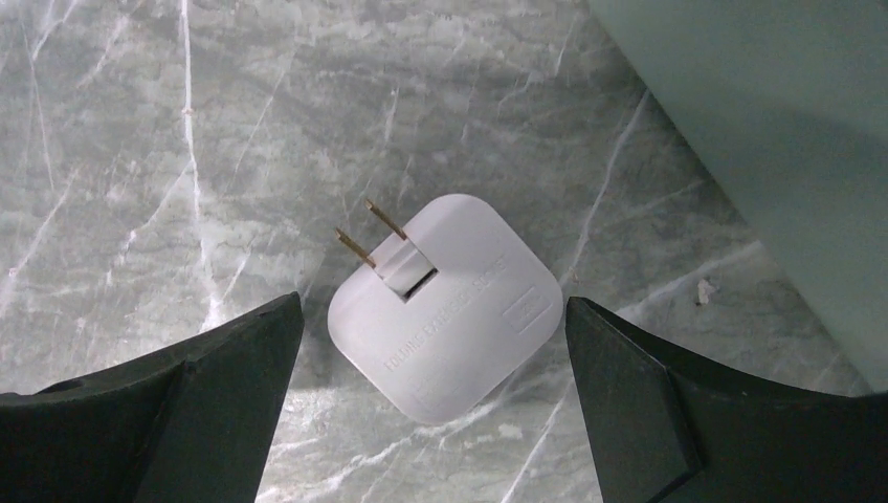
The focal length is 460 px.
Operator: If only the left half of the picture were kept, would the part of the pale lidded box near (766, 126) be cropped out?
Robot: yes
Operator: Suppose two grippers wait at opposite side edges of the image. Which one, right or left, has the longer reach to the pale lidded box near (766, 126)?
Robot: left
